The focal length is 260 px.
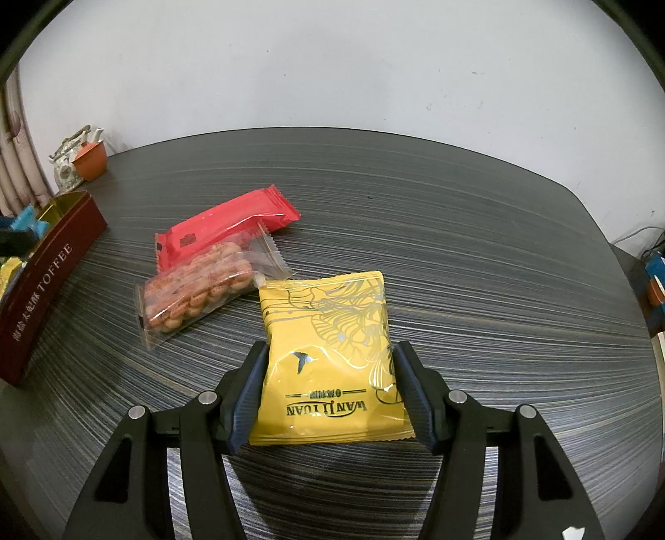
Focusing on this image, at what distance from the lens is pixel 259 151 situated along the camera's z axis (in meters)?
0.292

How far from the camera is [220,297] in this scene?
0.135m

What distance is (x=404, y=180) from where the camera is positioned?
9.50 inches

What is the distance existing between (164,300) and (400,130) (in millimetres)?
381

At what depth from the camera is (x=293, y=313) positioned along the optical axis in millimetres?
117

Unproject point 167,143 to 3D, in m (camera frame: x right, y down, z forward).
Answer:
(-0.325, -0.273, 0.378)

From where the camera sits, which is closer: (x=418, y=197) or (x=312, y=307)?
(x=312, y=307)

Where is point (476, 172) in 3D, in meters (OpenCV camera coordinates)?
(0.188, -0.139, 0.272)

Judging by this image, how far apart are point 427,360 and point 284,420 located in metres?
0.079

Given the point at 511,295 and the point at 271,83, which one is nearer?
the point at 511,295

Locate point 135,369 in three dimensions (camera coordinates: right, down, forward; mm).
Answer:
(-117, 54, 114)

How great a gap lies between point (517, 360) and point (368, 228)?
0.463 ft

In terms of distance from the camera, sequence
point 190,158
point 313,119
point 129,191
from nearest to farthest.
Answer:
point 129,191, point 190,158, point 313,119

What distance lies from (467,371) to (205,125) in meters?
0.516

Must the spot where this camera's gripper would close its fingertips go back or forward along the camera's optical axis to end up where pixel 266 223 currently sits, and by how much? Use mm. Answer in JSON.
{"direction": "forward", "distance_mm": 40}

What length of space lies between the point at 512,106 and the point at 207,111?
510 mm

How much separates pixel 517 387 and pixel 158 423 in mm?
171

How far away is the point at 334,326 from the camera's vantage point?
11.2cm

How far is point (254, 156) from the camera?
0.922ft

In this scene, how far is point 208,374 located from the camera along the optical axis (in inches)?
4.61

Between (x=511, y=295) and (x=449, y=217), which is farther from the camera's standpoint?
(x=449, y=217)

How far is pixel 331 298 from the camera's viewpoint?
12.5cm

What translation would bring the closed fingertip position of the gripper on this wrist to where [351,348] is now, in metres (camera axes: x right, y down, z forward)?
(0.007, -0.008, -0.025)

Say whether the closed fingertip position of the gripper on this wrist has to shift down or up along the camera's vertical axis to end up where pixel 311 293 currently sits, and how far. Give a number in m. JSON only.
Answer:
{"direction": "up", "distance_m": 0.030}

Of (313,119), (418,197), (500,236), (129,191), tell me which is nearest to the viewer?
(500,236)

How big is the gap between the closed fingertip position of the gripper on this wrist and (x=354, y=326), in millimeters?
25

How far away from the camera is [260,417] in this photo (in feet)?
0.292
